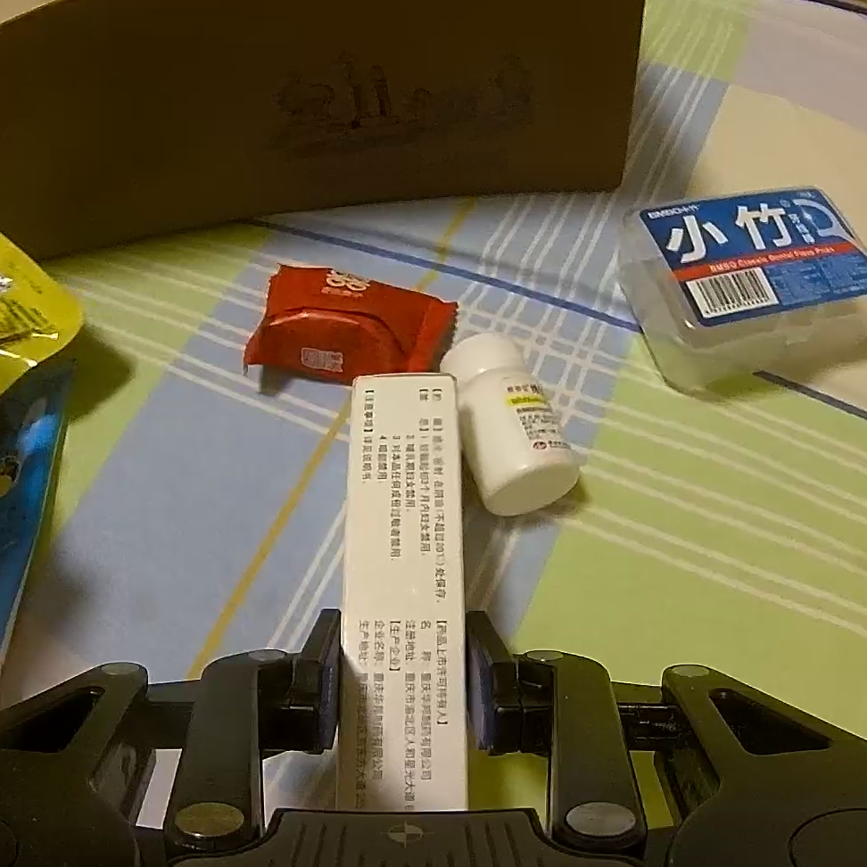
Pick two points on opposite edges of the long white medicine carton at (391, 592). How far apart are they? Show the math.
Real size ≈ 2.4 cm
Edge pixels: (342, 592), (464, 592)
Apparent size = 464 - 342 = 122 px
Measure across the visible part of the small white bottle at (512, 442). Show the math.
Real size ≈ 5.3 cm
Edge pixels: (463, 339), (543, 508)
Apparent size = sqrt((543 - 463)^2 + (508 - 339)^2) = 187 px
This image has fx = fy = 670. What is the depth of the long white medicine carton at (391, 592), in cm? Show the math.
Distance = focal length * real size / apparent size = 670 * 2.4 / 122 = 13.2 cm
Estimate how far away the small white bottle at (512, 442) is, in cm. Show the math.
Distance = focal length * real size / apparent size = 670 * 5.3 / 187 = 19.0 cm
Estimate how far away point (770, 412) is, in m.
0.193
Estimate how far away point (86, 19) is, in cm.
16.0
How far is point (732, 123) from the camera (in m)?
0.253
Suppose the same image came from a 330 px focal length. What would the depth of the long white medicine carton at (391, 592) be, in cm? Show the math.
Distance = focal length * real size / apparent size = 330 * 2.4 / 122 = 6.5 cm
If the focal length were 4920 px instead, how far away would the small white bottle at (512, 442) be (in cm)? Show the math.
Distance = focal length * real size / apparent size = 4920 * 5.3 / 187 = 139.4 cm
